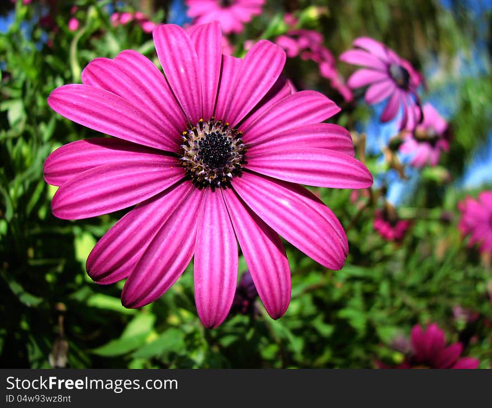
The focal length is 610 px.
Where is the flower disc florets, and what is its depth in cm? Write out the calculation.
Location: (212, 153)
Edges: (211, 118), (214, 188)
Apparent span = √((214 - 211)² + (188 - 118)²) = 70 px
Actual span ≈ 1.5 cm
Distance from the camera = focal length × actual span / apparent span = 610 × 1.5 / 70 = 13.1 cm
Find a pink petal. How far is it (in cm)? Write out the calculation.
Location: (215, 261)
Edges: (214, 327), (215, 190)
Apparent span = √((215 - 214)² + (327 - 190)²) = 137 px
Actual span ≈ 2.4 cm
Distance from the camera = focal length × actual span / apparent span = 610 × 2.4 / 137 = 10.7 cm
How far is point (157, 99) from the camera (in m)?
0.119
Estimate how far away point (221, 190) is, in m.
0.124
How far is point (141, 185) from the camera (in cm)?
11.1
